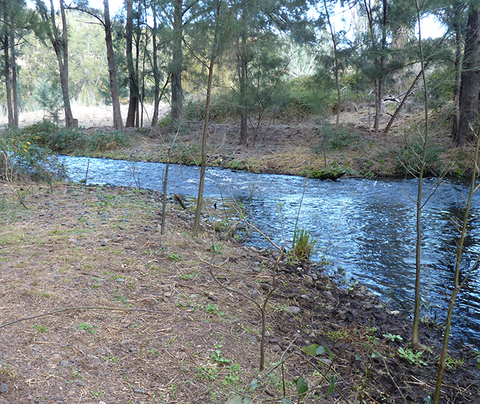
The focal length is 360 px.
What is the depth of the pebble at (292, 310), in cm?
316.4
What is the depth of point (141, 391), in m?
1.91
